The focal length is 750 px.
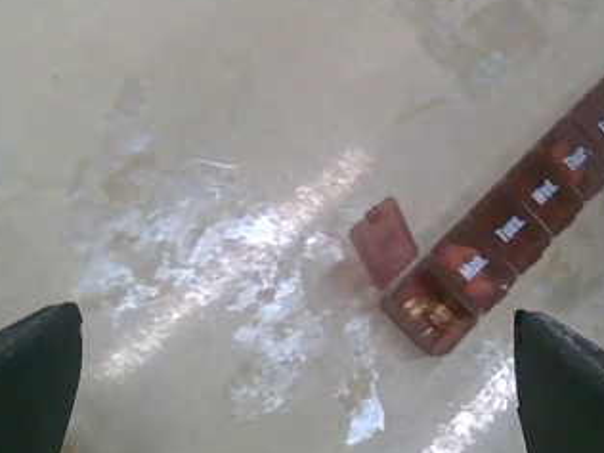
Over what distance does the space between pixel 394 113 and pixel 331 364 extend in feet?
0.442

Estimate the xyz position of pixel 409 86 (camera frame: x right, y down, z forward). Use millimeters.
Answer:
(58, -75, 396)

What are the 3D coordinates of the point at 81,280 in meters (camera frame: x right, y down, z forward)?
(-0.098, 0.024, 0.338)

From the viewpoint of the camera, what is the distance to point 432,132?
1.281 feet

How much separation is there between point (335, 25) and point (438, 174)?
0.098m

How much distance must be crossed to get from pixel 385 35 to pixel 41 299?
0.725ft

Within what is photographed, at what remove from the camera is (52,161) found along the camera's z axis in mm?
350

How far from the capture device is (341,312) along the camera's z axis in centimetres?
35.5

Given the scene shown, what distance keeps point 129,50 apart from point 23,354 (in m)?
0.275

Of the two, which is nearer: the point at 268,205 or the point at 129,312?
the point at 129,312

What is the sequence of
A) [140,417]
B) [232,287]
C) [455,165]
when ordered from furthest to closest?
[455,165] → [232,287] → [140,417]

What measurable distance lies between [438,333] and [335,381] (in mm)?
52

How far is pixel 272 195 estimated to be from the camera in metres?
0.365

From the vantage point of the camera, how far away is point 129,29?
0.376 metres

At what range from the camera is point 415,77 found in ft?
1.306

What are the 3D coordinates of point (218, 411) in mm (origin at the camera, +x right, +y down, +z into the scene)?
(-36, 81, 332)

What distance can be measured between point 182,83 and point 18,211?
0.099 meters

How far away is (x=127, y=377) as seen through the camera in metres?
0.330

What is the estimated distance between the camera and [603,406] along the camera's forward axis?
10.0 cm

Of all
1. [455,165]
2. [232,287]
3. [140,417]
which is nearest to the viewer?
[140,417]

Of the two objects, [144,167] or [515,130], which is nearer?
[144,167]

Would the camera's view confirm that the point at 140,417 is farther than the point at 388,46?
No

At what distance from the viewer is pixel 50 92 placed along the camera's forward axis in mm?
359
